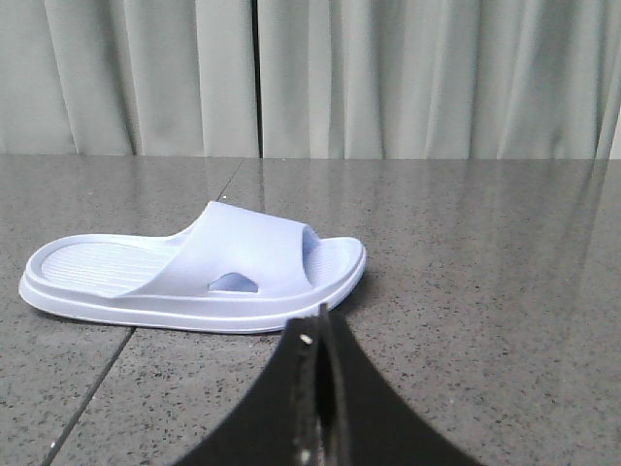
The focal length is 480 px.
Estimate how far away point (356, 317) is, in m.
0.32
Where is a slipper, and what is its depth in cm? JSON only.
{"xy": [243, 271], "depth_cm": 30.4}
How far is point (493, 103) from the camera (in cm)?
71.1
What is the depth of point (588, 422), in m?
0.23
